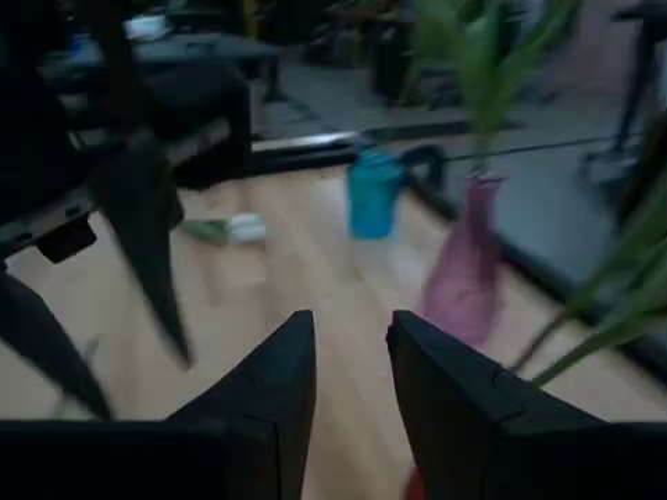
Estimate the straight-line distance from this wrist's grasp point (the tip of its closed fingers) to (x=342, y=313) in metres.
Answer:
0.318

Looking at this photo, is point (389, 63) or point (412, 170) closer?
point (412, 170)

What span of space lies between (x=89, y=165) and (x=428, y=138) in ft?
11.792

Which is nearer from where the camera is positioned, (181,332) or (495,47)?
(181,332)

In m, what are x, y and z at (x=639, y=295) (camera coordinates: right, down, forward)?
(0.084, 0.012, 0.126)

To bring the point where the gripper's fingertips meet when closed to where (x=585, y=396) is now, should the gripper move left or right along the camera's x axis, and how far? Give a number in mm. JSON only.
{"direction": "right", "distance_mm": 181}

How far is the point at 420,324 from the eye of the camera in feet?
0.319

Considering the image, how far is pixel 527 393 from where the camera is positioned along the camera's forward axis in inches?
2.62

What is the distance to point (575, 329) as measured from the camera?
406 millimetres

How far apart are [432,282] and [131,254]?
285mm

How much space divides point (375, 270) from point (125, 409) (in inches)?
10.74

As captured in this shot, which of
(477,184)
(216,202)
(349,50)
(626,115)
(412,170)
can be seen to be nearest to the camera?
(477,184)

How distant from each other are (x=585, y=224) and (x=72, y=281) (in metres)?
2.445

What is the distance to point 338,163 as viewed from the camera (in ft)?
2.510

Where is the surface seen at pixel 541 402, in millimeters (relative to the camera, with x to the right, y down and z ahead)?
(29, 21, 64)

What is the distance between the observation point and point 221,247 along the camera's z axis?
0.525 meters

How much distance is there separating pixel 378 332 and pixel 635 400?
7.73 inches

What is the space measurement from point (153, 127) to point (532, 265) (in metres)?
0.406

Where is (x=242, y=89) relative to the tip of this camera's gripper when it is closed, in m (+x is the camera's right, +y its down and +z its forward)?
(-0.043, -0.085, 0.075)

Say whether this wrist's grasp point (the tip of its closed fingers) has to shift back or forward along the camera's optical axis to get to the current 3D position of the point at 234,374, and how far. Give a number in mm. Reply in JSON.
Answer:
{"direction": "back", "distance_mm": 38}

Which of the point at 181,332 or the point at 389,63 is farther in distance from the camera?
the point at 389,63

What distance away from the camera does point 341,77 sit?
206.07 inches

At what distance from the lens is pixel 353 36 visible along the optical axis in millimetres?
4925

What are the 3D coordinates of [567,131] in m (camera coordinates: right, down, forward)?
(1.869, -0.951, 3.681)

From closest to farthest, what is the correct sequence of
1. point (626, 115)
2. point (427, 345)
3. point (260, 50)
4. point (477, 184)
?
point (427, 345) < point (477, 184) < point (260, 50) < point (626, 115)

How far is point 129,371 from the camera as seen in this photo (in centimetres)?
35.7

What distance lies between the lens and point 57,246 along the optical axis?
0.185 metres
